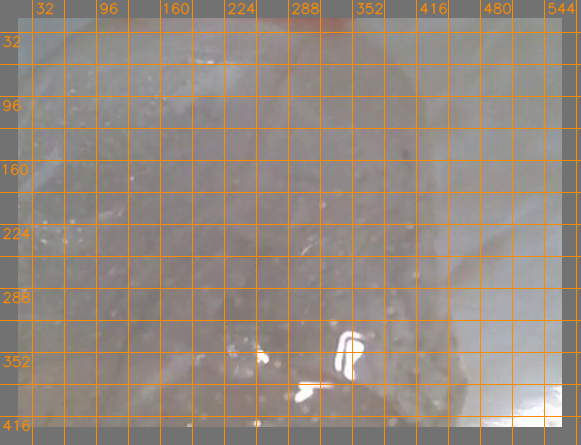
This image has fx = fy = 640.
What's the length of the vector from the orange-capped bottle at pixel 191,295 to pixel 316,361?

It's about 1.5cm.

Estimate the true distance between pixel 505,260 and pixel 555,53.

approx 4.3cm

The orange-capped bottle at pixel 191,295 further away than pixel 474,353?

no

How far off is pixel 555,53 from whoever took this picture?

Depth: 13.8cm.

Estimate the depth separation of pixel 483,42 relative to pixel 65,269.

About 7.0cm further away.

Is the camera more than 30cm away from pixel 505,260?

no

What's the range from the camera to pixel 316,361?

The depth is 6.6cm.

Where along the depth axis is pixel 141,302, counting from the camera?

I'd say 6.5cm.

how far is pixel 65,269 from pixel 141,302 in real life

Just about 1.0cm.

